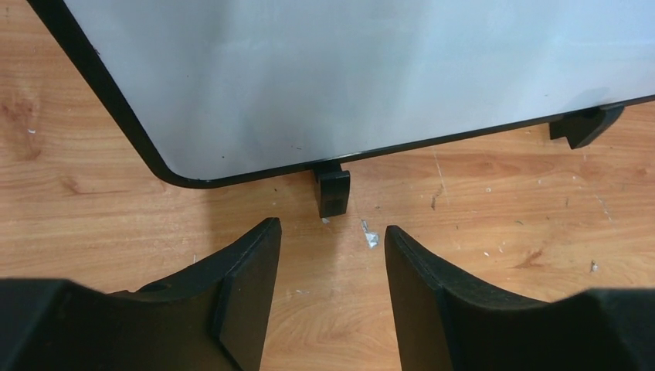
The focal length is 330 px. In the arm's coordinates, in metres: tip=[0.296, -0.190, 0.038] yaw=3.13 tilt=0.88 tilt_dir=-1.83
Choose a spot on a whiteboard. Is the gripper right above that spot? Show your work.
Whiteboard: at (266, 84)
Where the gripper would land: (317, 222)
Offset right in the image ≈ -0.033 m
Offset up in the image ≈ 0.051 m
Image right, in the arm's axes = (cos(yaw), sin(yaw)) = (cos(3.13), sin(3.13)) = (-1.000, 0.012)
Image up, in the arm's axes = (-sin(yaw), cos(yaw)) = (-0.012, -1.000)
Move = offset right · image right + offset up · image up = -0.033 · (-1.000, 0.012) + 0.051 · (-0.012, -1.000) = (0.032, -0.051) m
New position = tip + move = (0.296, -0.190) + (0.032, -0.051) = (0.328, -0.241) m
Distance to move = √(0.032² + (-0.051)²) = 0.060 m
Lined up (within 0.02 m)? 0.060 ≥ 0.02, so no
